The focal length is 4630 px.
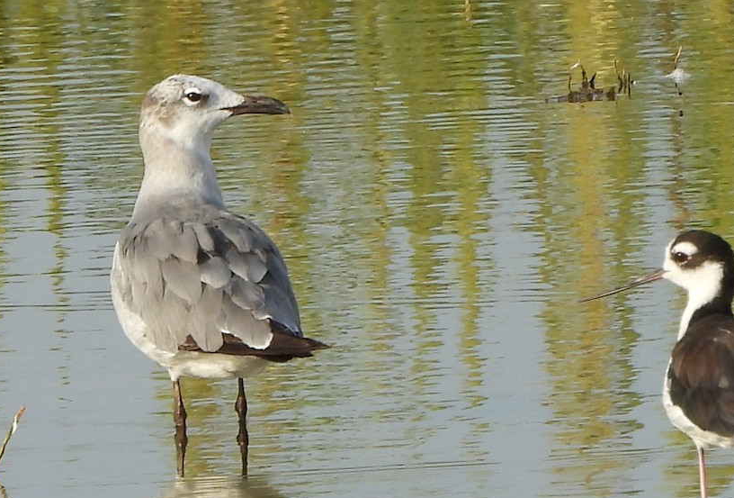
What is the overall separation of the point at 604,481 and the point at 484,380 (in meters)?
2.82

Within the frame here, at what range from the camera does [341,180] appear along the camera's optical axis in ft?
90.2

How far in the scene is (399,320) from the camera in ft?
69.9

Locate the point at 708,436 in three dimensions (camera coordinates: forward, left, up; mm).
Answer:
(14497, -1070, -587)

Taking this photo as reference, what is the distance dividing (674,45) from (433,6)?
5479mm

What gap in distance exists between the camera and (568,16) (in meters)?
39.5

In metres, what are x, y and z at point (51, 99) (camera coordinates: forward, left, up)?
(34.49, 2.35, 1.11)

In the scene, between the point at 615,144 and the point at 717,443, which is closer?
the point at 717,443

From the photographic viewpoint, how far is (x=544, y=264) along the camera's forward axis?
2303 cm

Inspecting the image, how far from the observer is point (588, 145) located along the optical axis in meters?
29.0

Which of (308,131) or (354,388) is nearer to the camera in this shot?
(354,388)

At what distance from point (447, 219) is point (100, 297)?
9.45 feet

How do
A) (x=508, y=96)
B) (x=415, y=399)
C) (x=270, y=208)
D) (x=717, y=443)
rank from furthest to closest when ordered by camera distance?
(x=508, y=96)
(x=270, y=208)
(x=415, y=399)
(x=717, y=443)

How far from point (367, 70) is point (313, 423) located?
1658 cm

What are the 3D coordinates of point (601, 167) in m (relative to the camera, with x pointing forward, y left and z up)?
(27.51, -1.39, 0.48)

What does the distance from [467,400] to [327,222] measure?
6.62 m

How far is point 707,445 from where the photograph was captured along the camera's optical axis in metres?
15.2

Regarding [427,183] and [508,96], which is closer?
[427,183]

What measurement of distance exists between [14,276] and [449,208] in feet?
9.49

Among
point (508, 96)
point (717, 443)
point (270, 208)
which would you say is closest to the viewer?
point (717, 443)

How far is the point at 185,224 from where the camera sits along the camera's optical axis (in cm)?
1896

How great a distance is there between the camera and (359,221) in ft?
83.3

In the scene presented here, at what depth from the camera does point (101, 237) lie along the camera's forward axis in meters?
25.4
